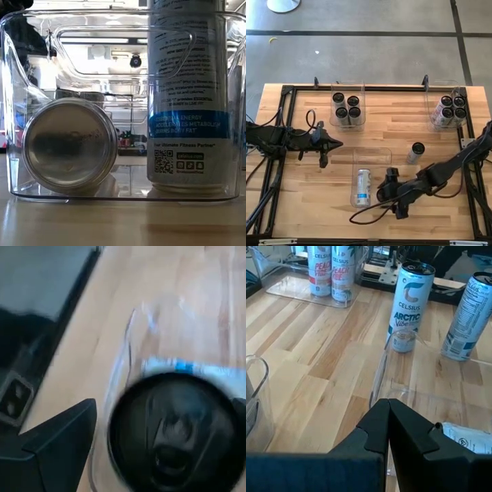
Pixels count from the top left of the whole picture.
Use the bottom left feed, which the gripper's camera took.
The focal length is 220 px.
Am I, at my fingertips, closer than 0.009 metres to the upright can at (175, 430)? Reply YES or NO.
NO
